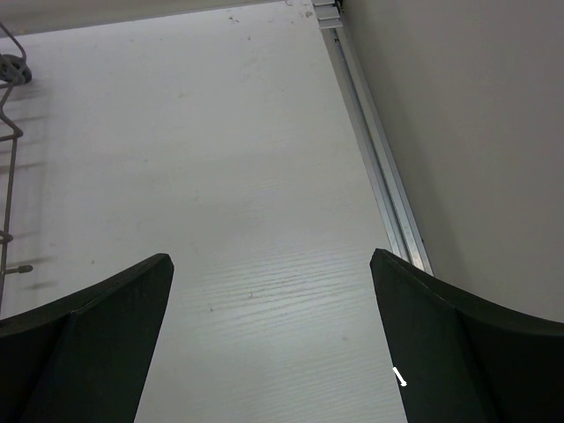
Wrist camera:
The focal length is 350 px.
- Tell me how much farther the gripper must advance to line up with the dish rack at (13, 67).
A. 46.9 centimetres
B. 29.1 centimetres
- B. 29.1 centimetres
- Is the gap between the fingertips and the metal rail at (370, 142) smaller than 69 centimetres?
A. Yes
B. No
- A. Yes
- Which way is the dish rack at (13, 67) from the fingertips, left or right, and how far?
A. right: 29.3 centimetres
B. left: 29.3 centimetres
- B. left: 29.3 centimetres
